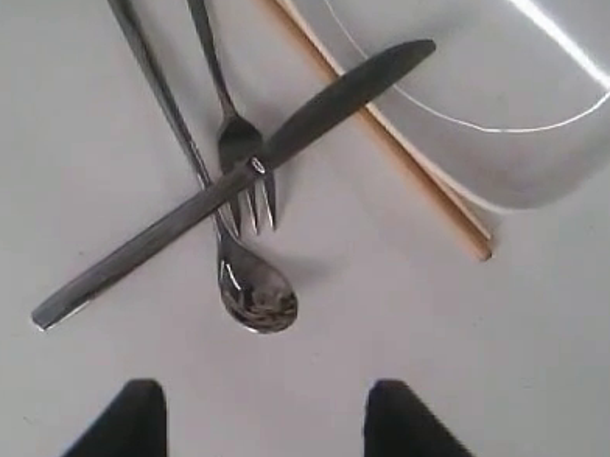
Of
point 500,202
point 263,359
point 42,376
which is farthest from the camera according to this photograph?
point 500,202

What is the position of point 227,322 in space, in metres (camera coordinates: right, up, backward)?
(-0.032, -0.039, -0.314)

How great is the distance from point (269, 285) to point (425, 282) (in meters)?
0.075

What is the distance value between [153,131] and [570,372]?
0.705 feet

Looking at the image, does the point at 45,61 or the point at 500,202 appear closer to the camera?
the point at 45,61

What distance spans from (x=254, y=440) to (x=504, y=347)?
4.79 inches

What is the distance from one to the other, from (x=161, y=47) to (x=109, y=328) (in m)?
0.127

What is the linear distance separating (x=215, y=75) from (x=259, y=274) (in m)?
0.093

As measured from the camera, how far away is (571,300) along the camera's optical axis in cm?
36.5

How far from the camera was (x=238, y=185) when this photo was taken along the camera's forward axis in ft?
1.056

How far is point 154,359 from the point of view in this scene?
11.85 inches

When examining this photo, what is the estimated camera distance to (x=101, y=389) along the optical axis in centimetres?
29.2

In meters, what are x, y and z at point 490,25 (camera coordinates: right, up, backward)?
(0.092, 0.101, -0.391)

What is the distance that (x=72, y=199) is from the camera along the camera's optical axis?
308mm

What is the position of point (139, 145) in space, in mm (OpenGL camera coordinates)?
(-70, 35, -322)

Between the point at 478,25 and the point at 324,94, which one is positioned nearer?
the point at 324,94

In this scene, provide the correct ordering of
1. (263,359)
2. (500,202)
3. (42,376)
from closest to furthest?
1. (42,376)
2. (263,359)
3. (500,202)

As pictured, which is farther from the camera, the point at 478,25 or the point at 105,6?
the point at 478,25

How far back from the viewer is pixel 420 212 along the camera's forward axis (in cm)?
35.4

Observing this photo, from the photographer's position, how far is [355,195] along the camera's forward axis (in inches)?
13.65

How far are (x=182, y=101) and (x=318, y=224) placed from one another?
0.080 meters

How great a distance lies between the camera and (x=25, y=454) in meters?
0.278

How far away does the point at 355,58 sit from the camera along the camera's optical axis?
35.6 cm
